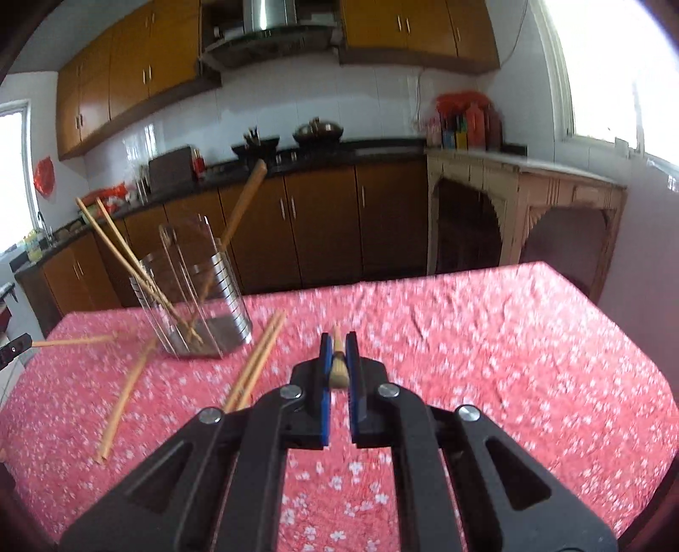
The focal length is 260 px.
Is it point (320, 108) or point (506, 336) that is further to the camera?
point (320, 108)

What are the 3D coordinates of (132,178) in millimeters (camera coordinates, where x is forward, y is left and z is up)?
(1537, 1706, 815)

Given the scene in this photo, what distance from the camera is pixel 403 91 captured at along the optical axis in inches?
60.83

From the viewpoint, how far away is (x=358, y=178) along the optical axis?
132.5 cm

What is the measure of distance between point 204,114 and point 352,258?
1.56 m

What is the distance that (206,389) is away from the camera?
10.39 inches

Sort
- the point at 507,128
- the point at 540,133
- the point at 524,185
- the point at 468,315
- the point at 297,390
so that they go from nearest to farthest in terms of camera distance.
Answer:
1. the point at 297,390
2. the point at 468,315
3. the point at 524,185
4. the point at 540,133
5. the point at 507,128

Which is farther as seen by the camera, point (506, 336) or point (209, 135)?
point (209, 135)

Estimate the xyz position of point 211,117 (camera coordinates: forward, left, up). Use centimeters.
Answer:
(151.7, 95.5, 119.3)

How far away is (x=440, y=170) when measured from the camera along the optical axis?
1120 millimetres

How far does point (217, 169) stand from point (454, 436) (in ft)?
6.65

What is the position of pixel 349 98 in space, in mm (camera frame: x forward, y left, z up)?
(1559, -81, 1282)

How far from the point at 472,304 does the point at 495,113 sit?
1.80m

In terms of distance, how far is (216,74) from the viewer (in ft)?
4.19

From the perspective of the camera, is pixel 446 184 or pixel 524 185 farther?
pixel 446 184

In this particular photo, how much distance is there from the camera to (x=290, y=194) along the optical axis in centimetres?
133.2

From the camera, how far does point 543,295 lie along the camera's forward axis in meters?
0.35

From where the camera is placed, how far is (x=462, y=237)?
3.411ft

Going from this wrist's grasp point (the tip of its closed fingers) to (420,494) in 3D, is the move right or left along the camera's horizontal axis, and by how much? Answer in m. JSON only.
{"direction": "right", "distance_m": 0.017}

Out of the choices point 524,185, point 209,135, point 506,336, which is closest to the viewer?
point 506,336

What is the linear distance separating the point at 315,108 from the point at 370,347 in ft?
5.97

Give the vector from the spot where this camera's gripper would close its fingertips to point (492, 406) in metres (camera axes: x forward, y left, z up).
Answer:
(0.079, -0.157, -0.096)

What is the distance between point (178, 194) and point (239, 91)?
0.92m

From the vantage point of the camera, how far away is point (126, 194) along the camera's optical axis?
1575 millimetres

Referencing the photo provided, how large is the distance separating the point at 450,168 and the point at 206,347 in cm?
111.3

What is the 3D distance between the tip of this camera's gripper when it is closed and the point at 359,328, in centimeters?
22.0

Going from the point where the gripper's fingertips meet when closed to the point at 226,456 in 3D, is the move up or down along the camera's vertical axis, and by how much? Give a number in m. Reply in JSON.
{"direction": "down", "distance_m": 0.017}
